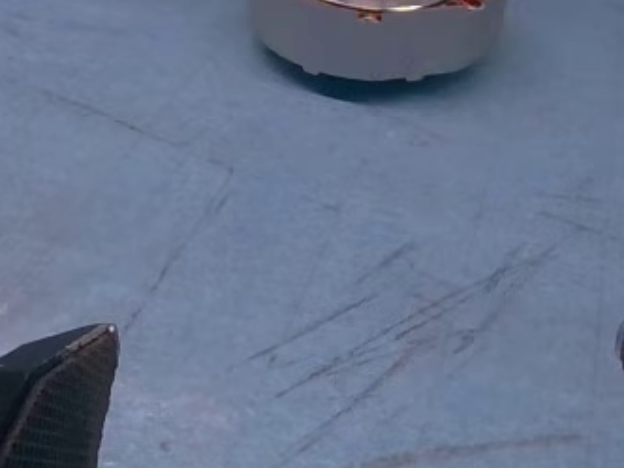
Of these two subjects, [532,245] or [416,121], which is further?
[416,121]

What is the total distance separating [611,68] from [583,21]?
36mm

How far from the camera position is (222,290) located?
0.646 ft

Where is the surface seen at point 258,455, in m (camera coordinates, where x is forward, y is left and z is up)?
(0.162, 0.012, -0.049)

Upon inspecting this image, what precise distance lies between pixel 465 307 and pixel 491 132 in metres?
0.082

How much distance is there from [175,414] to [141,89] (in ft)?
0.449

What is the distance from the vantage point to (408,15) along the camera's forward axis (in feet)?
0.816

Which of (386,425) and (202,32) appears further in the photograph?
(202,32)

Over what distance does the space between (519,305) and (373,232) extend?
1.82 inches

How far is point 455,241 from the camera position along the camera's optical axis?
0.216 m

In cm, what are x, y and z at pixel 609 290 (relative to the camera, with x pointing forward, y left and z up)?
(20.6, -8.2, -1.6)

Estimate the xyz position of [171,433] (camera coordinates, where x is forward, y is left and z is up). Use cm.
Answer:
(16.4, 3.2, -4.5)

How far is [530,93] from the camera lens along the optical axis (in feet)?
0.907

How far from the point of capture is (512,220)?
224 millimetres

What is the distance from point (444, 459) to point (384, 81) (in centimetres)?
15.5

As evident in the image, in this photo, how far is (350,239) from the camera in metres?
0.214

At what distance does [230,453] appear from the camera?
0.530 ft

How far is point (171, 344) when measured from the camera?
0.600 ft

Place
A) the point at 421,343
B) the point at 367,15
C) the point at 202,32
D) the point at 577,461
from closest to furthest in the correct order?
1. the point at 577,461
2. the point at 421,343
3. the point at 367,15
4. the point at 202,32

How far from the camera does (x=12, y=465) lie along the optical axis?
0.068 m

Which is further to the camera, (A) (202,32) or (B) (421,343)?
(A) (202,32)

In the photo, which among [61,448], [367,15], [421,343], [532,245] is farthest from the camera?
[367,15]

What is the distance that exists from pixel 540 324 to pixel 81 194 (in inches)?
5.37
